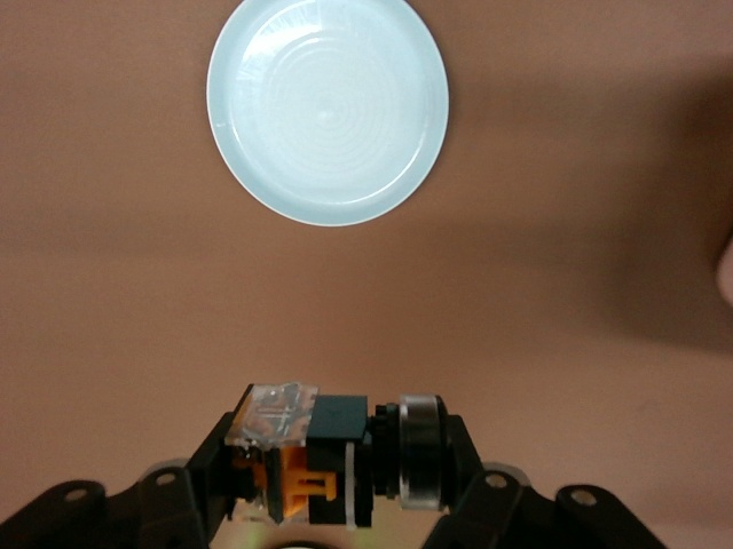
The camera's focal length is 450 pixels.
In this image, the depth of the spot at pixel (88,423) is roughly 0.514 m.
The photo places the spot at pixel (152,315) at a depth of 0.445 m.
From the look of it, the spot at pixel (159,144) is 0.371 m from the camera.
